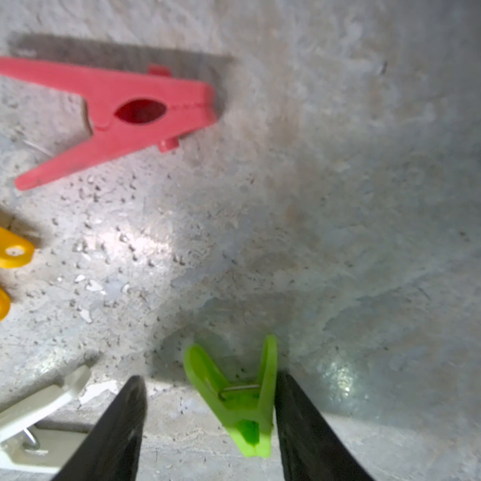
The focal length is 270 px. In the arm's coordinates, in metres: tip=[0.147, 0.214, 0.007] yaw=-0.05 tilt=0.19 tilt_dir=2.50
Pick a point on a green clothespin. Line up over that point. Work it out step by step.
Green clothespin: at (237, 400)
Going straight down, the gripper lands at: (205, 391)
Gap right in the image ≈ 0.011 m
Gap up in the image ≈ 0.000 m
Image right, in the arm's axes = (cos(yaw), sin(yaw)) = (cos(-0.05), sin(-0.05)) = (0.999, -0.050)
Image up, in the arm's axes = (-sin(yaw), cos(yaw)) = (0.050, 0.999)
Move = gap right × image right + gap up × image up = 0.011 × (0.999, -0.050) + 0.000 × (0.050, 0.999) = (0.011, -0.001) m
New position = tip + move = (0.147, 0.214) + (0.011, -0.001) = (0.158, 0.213) m
Length of the move = √(0.011² + (-0.001)²) = 0.011 m
Lined up to begin with (within 0.02 m)? 0.011 < 0.02, so yes
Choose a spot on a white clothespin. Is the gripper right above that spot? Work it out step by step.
White clothespin: at (29, 420)
Going straight down, the gripper lands at: (205, 391)
Gap right in the image ≈ -0.066 m
Gap up in the image ≈ -0.016 m
Image right, in the arm's axes = (cos(yaw), sin(yaw)) = (cos(-0.05), sin(-0.05)) = (0.999, -0.050)
Image up, in the arm's axes = (-sin(yaw), cos(yaw)) = (0.050, 0.999)
Move = gap right × image right + gap up × image up = -0.066 × (0.999, -0.050) + (-0.016) × (0.050, 0.999) = (-0.067, -0.013) m
New position = tip + move = (0.147, 0.214) + (-0.067, -0.013) = (0.080, 0.201) m
Length of the move = √((-0.067)² + (-0.013)²) = 0.068 m
Lined up (within 0.02 m)? 0.068 ≥ 0.02, so no
